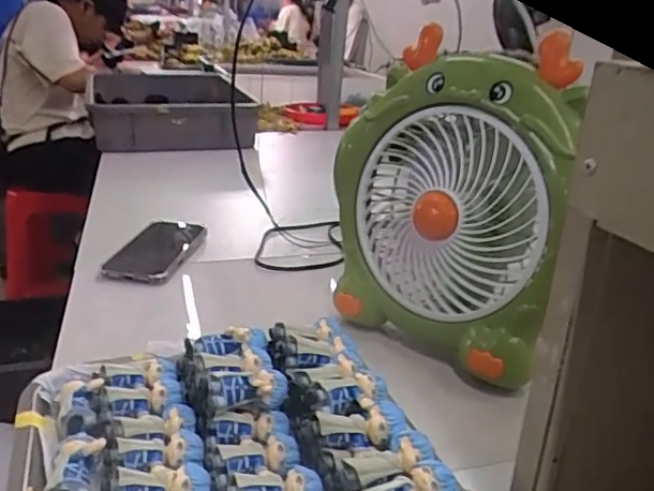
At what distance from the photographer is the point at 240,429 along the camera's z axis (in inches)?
16.20

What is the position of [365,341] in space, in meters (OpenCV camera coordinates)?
(0.036, 0.092, 0.574)

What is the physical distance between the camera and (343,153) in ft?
1.92

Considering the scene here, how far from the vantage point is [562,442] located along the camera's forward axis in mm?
322

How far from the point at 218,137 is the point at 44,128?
92.8 centimetres

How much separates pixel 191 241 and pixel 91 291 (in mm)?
148

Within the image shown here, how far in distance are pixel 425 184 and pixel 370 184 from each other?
0.177ft

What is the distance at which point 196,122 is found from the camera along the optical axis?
4.086 ft

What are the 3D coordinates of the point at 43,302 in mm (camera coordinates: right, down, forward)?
(-679, 137, 1433)

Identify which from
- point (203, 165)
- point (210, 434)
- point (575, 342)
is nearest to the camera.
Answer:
point (575, 342)

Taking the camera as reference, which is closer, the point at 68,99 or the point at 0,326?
the point at 0,326

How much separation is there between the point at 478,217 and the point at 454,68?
0.394 ft

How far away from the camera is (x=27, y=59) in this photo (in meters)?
1.75

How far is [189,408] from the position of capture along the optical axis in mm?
424

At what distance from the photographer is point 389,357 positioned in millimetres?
556

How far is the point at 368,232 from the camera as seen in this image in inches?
22.26

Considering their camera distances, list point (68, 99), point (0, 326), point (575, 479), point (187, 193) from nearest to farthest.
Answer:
point (575, 479), point (187, 193), point (0, 326), point (68, 99)

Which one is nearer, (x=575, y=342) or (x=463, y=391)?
(x=575, y=342)

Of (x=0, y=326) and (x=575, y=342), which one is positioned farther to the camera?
(x=0, y=326)

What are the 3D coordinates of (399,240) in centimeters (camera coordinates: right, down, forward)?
(6.7, -0.4, 55.6)

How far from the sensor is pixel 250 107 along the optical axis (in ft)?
4.34

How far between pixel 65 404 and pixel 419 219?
318 mm

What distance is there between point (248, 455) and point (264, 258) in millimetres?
378
